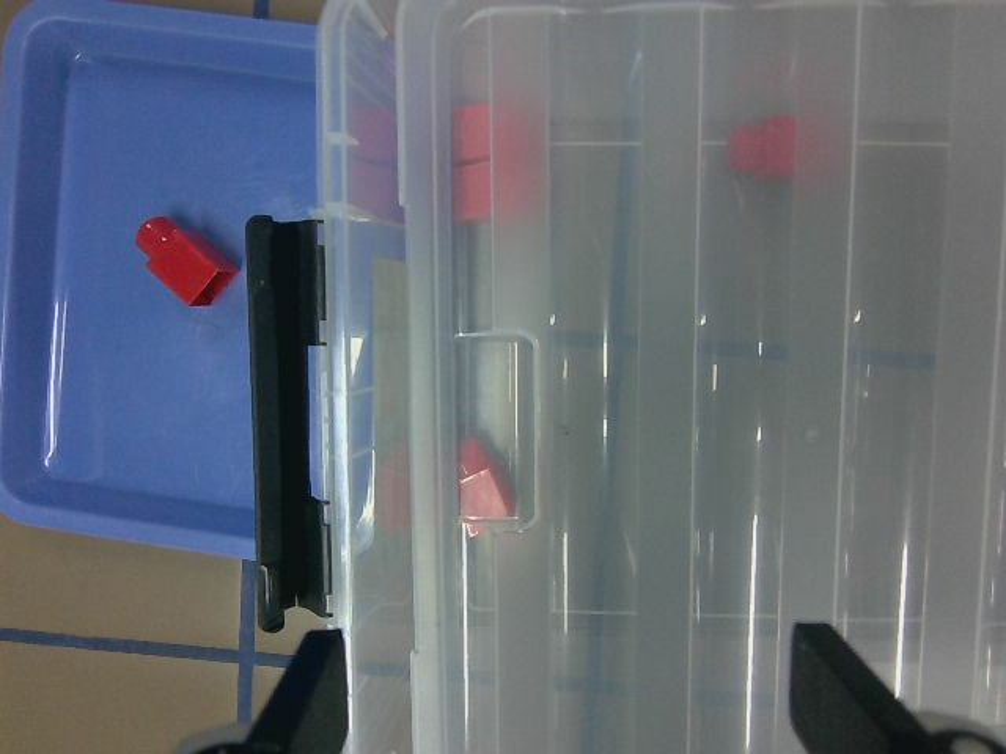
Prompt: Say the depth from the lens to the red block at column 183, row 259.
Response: 44.8 cm.

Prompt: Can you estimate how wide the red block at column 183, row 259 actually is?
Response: 3.7 cm.

